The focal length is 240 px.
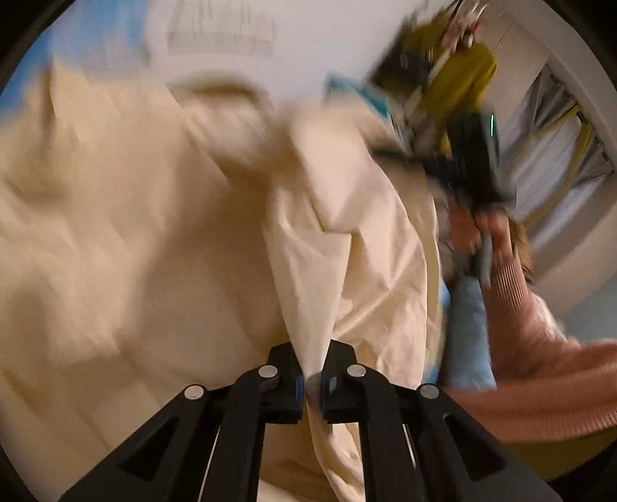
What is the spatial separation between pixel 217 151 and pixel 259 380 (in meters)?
0.168

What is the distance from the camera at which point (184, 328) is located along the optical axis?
130mm

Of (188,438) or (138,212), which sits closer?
(188,438)

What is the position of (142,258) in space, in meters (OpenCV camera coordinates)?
(-0.114, -0.005, 0.135)

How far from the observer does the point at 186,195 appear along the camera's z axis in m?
0.153

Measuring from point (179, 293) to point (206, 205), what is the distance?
0.067 m

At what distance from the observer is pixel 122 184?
0.430ft

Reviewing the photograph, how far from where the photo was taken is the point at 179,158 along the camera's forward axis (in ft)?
0.495

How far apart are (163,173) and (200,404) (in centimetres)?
16.3

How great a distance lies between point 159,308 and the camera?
130 mm

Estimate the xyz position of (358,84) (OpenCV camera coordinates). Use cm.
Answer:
(17.0, -60.2, 60.4)

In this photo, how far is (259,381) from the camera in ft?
0.217

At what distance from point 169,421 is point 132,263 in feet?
0.408

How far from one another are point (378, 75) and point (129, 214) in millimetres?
934

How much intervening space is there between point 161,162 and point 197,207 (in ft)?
0.167

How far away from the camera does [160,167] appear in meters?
0.145

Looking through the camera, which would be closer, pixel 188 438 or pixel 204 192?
pixel 188 438

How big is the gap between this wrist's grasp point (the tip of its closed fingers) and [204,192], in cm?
12.0

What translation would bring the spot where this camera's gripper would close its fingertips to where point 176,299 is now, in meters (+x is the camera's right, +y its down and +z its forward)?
(-0.085, -0.013, 0.006)

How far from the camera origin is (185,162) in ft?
0.502

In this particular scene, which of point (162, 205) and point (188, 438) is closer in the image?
point (188, 438)

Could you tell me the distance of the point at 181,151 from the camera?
152mm

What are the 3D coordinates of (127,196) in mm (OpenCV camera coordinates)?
(-134, -52, 133)
